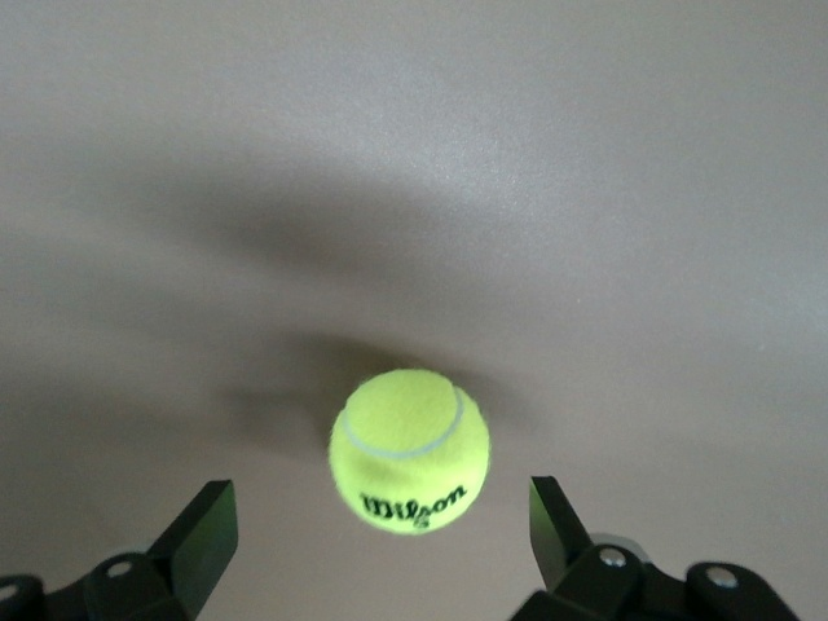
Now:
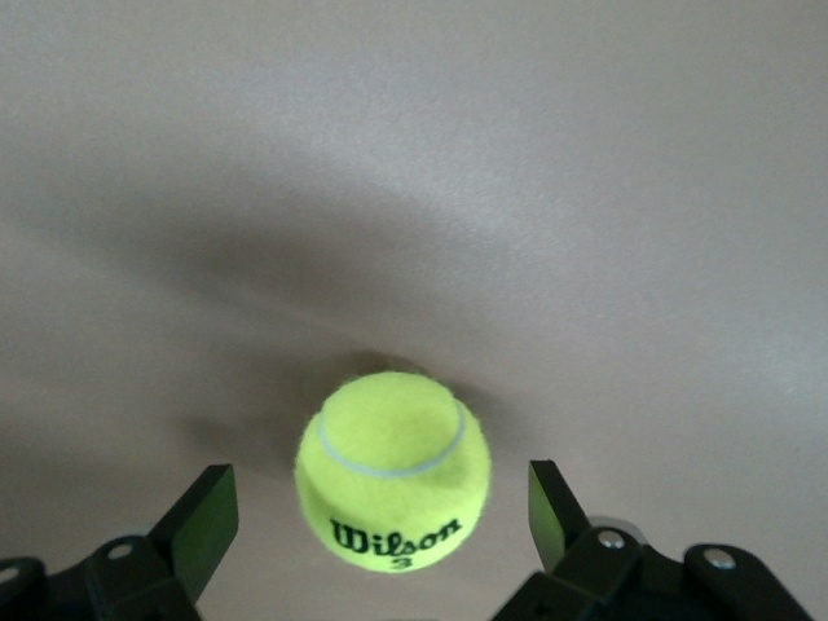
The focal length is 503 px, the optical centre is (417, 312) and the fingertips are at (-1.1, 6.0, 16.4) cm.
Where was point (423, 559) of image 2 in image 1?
[438, 520]
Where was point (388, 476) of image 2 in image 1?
[402, 457]
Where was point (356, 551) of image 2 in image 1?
[383, 518]
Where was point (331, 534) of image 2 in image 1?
[362, 506]
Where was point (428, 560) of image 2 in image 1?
[443, 521]
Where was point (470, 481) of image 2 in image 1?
[471, 455]
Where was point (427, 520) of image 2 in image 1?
[437, 489]
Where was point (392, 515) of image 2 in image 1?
[408, 487]
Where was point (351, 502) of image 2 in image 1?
[375, 480]
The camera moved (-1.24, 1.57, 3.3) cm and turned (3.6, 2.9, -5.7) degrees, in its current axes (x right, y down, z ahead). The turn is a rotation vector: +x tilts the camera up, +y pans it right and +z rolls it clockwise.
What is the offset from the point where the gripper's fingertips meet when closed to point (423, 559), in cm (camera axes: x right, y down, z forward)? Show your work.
In image 1: (438, 520)
Lens distortion: small
Corrected for the turn = (438, 520) rotated by (-3.6, -2.9, 5.7) degrees = (390, 558)
Disparity in x = 390 − 423 = -33 px
Pixels from centre = 390 − 417 = -27 px
Depth = (focal length × move right − pixels from centre × move ahead) / disparity = (503 × (-1.24) − (-27) × 3.3) / (-33) = (-623.72 − (-89.1)) / (-33) = -534.62 / (-33) = 16.2 cm
Right of the camera = (x − centre x) × depth / focal length = (423 − 417) × 16.2 / 503 = 0.2 cm
Down from the camera = (y − centre y) × depth / focal length = (559 − 312) × 16.2 / 503 = 8.0 cm
Offset = (right, down, depth) − fingertips = (0.2, 8.0, 16.2) − (-1.1, 6.0, 16.4) = (1.3, 2.0, -0.2) cm
Between the fingers? no
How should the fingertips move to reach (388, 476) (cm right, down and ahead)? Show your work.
In image 1: (402, 457)
Lens distortion: small
Corrected for the turn = (402, 457) rotated by (-3.6, -2.9, 5.7) degrees = (360, 489)
Disparity in x = 360 − 388 = -28 px
Pixels from centre = 360 − 417 = -57 px
Depth = (focal length × move right − pixels from centre × move ahead) / disparity = (503 × (-1.24) − (-57) × 3.3) / (-28) = (-623.72 − (-188.1)) / (-28) = -435.62 / (-28) = 15.6 cm
Right of the camera = (x − centre x) × depth / focal length = (388 − 417) × 15.6 / 503 = -0.9 cm
Down from the camera = (y − centre y) × depth / focal length = (476 − 312) × 15.6 / 503 = 5.1 cm
Offset = (right, down, depth) − fingertips = (-0.9, 5.1, 15.6) − (-1.1, 6.0, 16.4) = (0.2, -0.9, -0.8) cm
Between the fingers? yes
